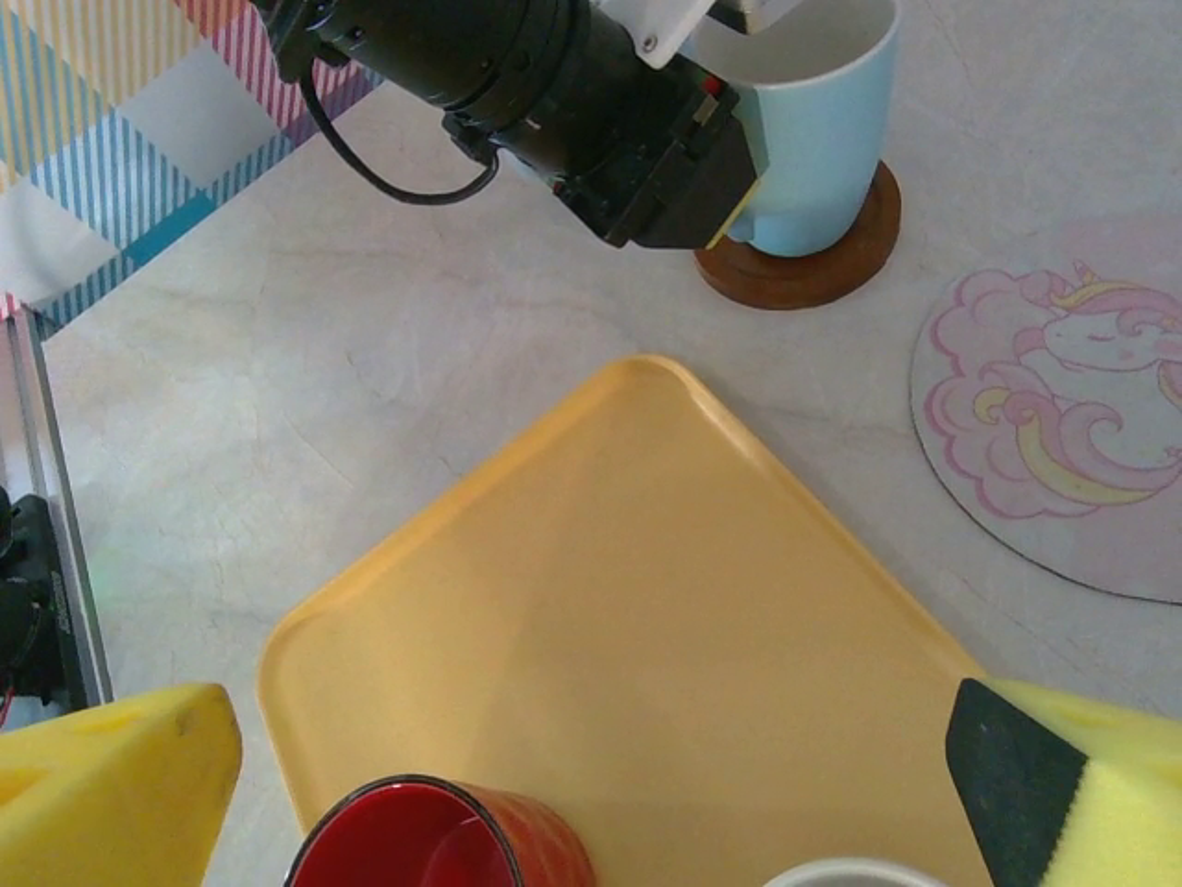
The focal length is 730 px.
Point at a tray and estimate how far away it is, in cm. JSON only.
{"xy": [630, 629], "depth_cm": 32.3}
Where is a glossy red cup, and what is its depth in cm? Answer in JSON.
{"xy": [403, 830], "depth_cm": 27.3}
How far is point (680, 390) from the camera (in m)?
0.365
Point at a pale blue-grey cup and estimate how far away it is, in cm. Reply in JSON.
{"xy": [826, 54], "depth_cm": 30.5}
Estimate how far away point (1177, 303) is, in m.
0.309
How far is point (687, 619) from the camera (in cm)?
31.7
